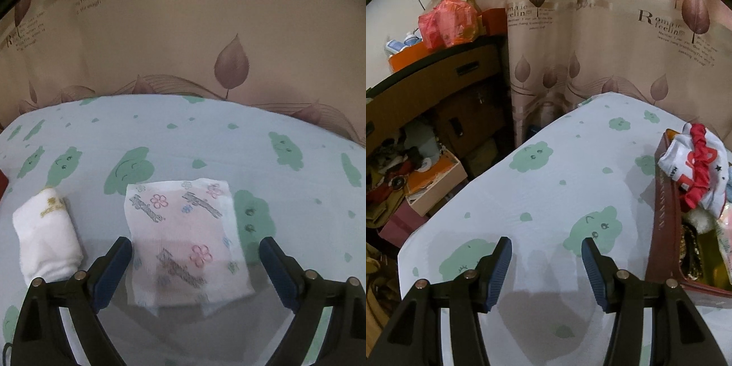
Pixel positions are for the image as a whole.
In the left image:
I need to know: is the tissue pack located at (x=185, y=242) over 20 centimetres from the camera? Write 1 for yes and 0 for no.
0

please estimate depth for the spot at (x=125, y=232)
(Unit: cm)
Maybe 12.7 centimetres.

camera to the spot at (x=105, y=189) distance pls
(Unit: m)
0.154 metres, roughly.

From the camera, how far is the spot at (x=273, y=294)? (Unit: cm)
Somewhere near 9.1 centimetres.

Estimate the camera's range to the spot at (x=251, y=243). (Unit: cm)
It's roughly 11.8 centimetres from the lens.

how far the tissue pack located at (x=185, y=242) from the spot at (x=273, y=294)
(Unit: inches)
That's roughly 3.0 inches.

